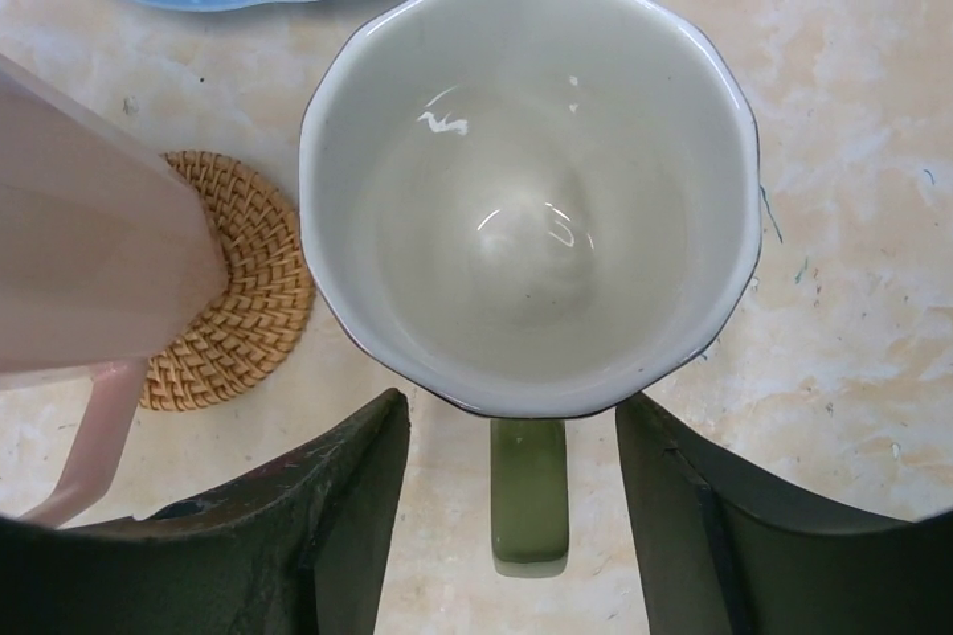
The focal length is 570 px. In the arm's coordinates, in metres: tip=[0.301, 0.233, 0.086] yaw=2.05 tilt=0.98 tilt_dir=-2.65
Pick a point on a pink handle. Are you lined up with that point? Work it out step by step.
Pink handle: at (119, 377)
Spot straight below the gripper: (515, 400)
Error right in the image ≈ -0.119 m
Error up in the image ≈ 0.005 m
Image right, in the arm's axes = (cos(yaw), sin(yaw)) = (cos(2.05), sin(2.05)) = (-0.461, 0.887)
Image up, in the arm's axes = (-sin(yaw), cos(yaw)) = (-0.887, -0.461)
Move = error right · image right + error up · image up = -0.119 · (-0.461, 0.887) + 0.005 · (-0.887, -0.461) = (0.050, -0.108) m
Goal = tip + move = (0.301, 0.233) + (0.050, -0.108) = (0.351, 0.125) m
Length of the move = √(0.050² + (-0.108)²) = 0.119 m
Lined up (within 0.02 m)? 0.119 ≥ 0.02, so no
